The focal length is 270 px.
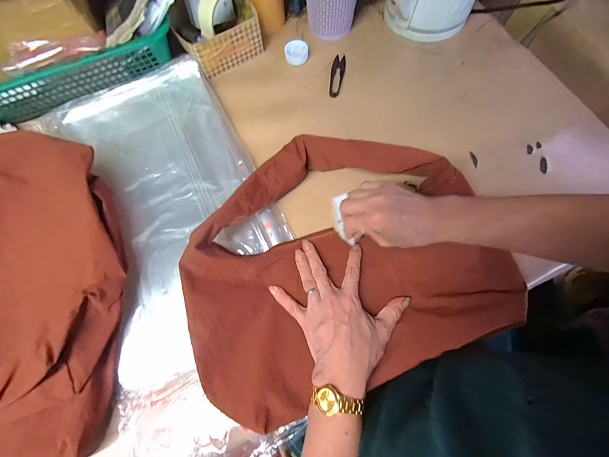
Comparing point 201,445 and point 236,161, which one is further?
point 236,161

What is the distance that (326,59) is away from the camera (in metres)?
0.487

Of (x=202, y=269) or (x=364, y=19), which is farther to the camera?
(x=364, y=19)

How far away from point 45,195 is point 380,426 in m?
0.481

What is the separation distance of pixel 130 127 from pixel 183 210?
0.565 ft

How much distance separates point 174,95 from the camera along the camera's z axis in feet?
1.468

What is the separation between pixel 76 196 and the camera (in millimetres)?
336

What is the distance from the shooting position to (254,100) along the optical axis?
0.463m

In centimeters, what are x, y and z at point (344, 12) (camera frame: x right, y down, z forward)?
(6.9, -37.6, 46.9)

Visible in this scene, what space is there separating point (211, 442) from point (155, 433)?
0.066 meters

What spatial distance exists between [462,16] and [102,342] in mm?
723

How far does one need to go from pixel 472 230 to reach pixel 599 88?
0.527 metres

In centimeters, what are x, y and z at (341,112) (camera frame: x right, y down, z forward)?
(6.3, -19.9, 46.4)

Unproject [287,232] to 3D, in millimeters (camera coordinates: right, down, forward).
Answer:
(-24, 6, 381)

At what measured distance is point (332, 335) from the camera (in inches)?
11.84

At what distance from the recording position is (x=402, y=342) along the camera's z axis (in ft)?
1.020

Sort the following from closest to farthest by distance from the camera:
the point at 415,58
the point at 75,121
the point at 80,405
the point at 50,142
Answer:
the point at 80,405
the point at 50,142
the point at 75,121
the point at 415,58

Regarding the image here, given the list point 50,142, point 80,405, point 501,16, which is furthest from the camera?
point 501,16

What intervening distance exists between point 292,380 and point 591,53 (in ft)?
2.562

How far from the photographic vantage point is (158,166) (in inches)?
16.00

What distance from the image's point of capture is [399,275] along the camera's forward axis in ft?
1.150

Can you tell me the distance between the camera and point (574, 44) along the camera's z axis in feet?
1.734

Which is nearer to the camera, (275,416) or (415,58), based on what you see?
(275,416)
